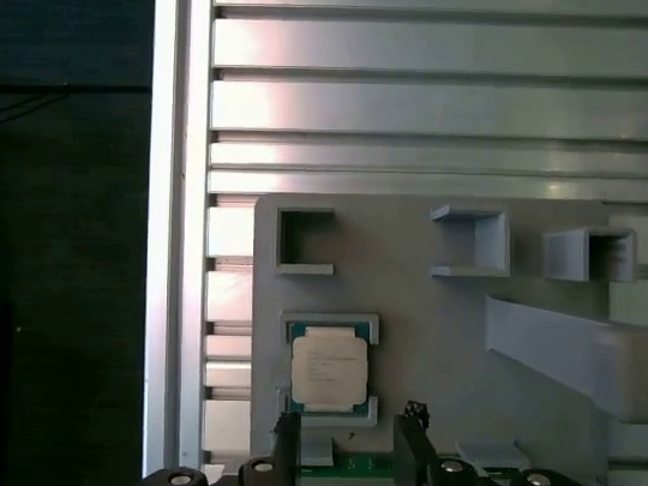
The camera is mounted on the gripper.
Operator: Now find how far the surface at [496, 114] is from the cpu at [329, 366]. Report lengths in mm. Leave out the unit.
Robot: 186
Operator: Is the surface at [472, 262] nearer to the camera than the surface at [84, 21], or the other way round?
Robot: surface at [472, 262]
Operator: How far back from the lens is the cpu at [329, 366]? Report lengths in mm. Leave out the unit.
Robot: 272
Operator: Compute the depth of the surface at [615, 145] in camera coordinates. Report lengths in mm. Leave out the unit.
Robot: 299
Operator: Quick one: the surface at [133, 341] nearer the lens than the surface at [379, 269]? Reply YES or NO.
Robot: NO
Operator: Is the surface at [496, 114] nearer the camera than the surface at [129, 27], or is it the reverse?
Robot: surface at [496, 114]
